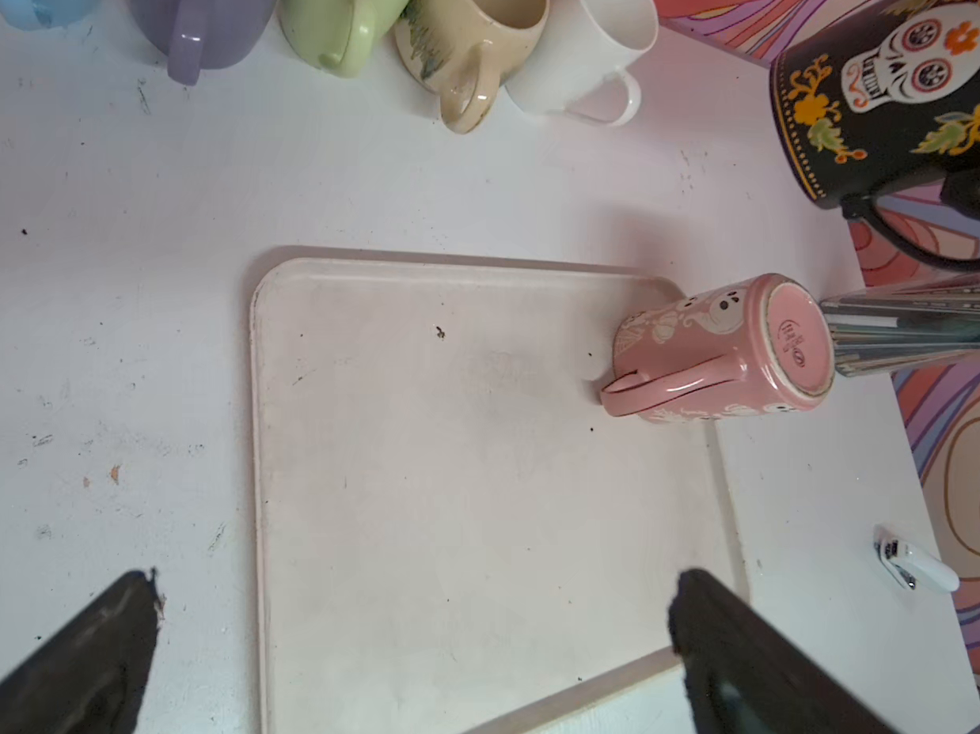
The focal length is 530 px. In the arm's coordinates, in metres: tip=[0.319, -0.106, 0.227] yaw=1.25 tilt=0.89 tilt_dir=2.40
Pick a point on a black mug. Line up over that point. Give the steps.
Black mug: at (929, 88)
Where the gripper would land: (222, 535)
Error right in the image ~ 0.282 m
Error up in the image ~ 0.195 m
Image right, in the arm's axes = (cos(yaw), sin(yaw)) = (cos(1.25), sin(1.25)) = (0.315, 0.949)
Image up, in the arm's axes = (-sin(yaw), cos(yaw)) = (-0.949, 0.315)
Move = error right * image right + error up * image up = 0.282 * (0.315, 0.949) + 0.195 * (-0.949, 0.315) = (-0.096, 0.329) m
New position = tip + move = (0.319, -0.106) + (-0.096, 0.329) = (0.223, 0.223) m
Length of the move = sqrt((-0.096)**2 + 0.329**2) = 0.343 m
Lined up to begin with (within 0.02 m)? 0.343 >= 0.02, so no
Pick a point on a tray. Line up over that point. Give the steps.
Tray: at (481, 524)
Where the gripper would land: (222, 535)
Error right in the image ~ 0.158 m
Error up in the image ~ 0.001 m
Image right, in the arm's axes = (cos(yaw), sin(yaw)) = (cos(1.25), sin(1.25)) = (0.315, 0.949)
Image up, in the arm's axes = (-sin(yaw), cos(yaw)) = (-0.949, 0.315)
Move = error right * image right + error up * image up = 0.158 * (0.315, 0.949) + 0.001 * (-0.949, 0.315) = (0.049, 0.150) m
New position = tip + move = (0.319, -0.106) + (0.049, 0.150) = (0.368, 0.044) m
Length of the move = sqrt(0.049**2 + 0.150**2) = 0.158 m
Lined up to begin with (within 0.02 m)? 0.158 >= 0.02, so no
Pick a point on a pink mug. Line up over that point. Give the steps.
Pink mug: at (729, 353)
Where the gripper would land: (222, 535)
Error right in the image ~ 0.285 m
Error up in the image ~ 0.097 m
Image right, in the arm's axes = (cos(yaw), sin(yaw)) = (cos(1.25), sin(1.25)) = (0.315, 0.949)
Image up, in the arm's axes = (-sin(yaw), cos(yaw)) = (-0.949, 0.315)
Move = error right * image right + error up * image up = 0.285 * (0.315, 0.949) + 0.097 * (-0.949, 0.315) = (-0.002, 0.301) m
New position = tip + move = (0.319, -0.106) + (-0.002, 0.301) = (0.317, 0.195) m
Length of the move = sqrt((-0.002)**2 + 0.301**2) = 0.301 m
Lined up to begin with (within 0.02 m)? 0.301 >= 0.02, so no
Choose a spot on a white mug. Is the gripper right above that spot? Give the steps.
White mug: at (602, 52)
Where the gripper would land: (222, 535)
Error right in the image ~ 0.206 m
Error up in the image ~ 0.289 m
Image right, in the arm's axes = (cos(yaw), sin(yaw)) = (cos(1.25), sin(1.25)) = (0.315, 0.949)
Image up, in the arm's axes = (-sin(yaw), cos(yaw)) = (-0.949, 0.315)
Move = error right * image right + error up * image up = 0.206 * (0.315, 0.949) + 0.289 * (-0.949, 0.315) = (-0.209, 0.287) m
New position = tip + move = (0.319, -0.106) + (-0.209, 0.287) = (0.110, 0.181) m
Length of the move = sqrt((-0.209)**2 + 0.287**2) = 0.355 m
Lined up (within 0.02 m)? 0.355 >= 0.02, so no
